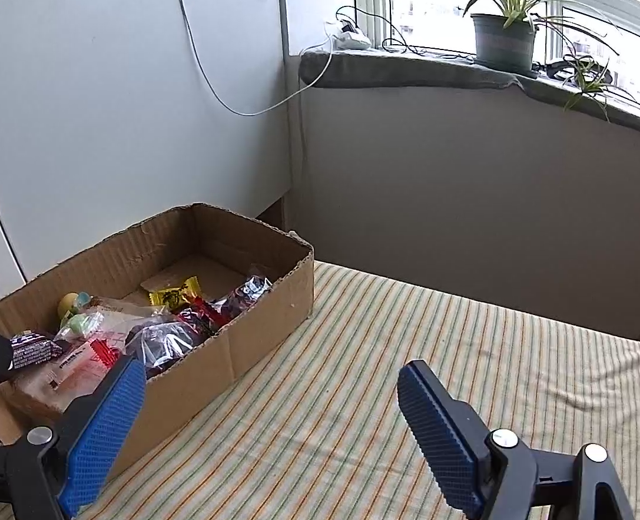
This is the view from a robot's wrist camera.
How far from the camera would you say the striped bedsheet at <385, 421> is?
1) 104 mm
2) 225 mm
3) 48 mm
2
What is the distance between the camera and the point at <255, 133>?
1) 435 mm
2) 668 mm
2
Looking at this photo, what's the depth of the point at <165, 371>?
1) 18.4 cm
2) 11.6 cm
1
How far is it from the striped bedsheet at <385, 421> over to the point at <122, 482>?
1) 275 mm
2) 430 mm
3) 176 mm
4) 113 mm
3
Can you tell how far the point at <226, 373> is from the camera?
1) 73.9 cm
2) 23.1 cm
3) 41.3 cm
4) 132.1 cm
2
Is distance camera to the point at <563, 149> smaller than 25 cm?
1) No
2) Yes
1
